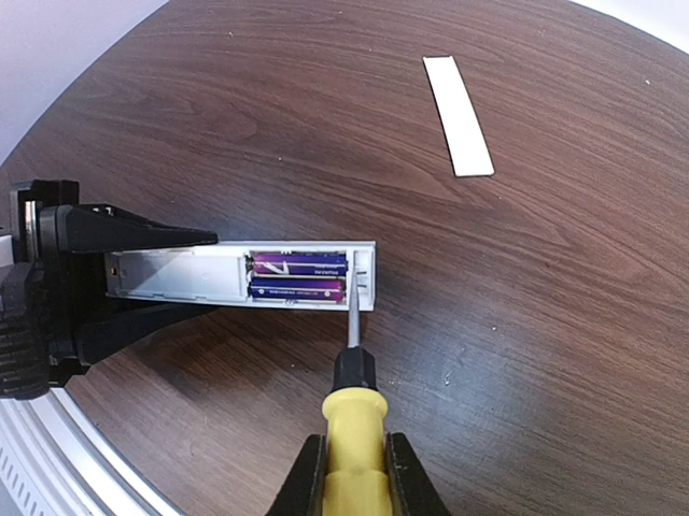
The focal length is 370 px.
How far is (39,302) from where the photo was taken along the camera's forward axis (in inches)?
4.84

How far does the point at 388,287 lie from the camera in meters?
0.220

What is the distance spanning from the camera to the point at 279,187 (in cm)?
26.4

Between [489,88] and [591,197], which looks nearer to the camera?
[591,197]

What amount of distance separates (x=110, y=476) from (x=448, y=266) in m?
0.272

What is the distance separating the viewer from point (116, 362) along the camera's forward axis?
21.9 cm

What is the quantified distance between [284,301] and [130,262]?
0.087 metres

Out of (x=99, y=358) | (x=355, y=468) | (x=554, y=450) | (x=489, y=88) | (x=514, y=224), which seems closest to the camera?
(x=355, y=468)

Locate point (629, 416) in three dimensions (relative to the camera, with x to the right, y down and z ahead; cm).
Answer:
(17.1, 9.8, 16.2)

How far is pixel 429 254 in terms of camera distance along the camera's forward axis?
0.744 feet

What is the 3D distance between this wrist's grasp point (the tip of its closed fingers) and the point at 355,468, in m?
0.021

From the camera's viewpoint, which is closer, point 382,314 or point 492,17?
point 382,314

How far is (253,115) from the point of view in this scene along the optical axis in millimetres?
306

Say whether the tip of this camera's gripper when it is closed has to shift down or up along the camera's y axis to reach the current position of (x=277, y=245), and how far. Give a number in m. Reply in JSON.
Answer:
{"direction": "up", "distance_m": 0.059}

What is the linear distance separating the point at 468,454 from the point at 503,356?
5.9cm

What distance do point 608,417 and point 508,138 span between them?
0.708 ft

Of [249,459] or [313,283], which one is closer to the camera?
[313,283]

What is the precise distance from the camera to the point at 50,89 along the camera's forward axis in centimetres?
40.8

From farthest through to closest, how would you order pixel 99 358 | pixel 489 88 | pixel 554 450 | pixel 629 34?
pixel 629 34 > pixel 489 88 > pixel 554 450 > pixel 99 358

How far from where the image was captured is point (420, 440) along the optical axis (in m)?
0.179

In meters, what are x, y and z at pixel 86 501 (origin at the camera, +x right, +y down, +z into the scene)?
(-0.188, 0.176, 0.172)

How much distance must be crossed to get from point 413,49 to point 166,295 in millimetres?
320

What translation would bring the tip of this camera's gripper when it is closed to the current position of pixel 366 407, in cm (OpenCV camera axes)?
(0.3, -1.4, 0.1)

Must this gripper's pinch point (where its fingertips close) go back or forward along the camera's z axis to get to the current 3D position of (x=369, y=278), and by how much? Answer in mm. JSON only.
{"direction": "forward", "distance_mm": 67}

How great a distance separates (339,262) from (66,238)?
124 mm

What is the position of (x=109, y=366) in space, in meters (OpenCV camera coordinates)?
(-0.175, 0.080, 0.218)

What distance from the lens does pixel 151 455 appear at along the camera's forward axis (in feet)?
0.616
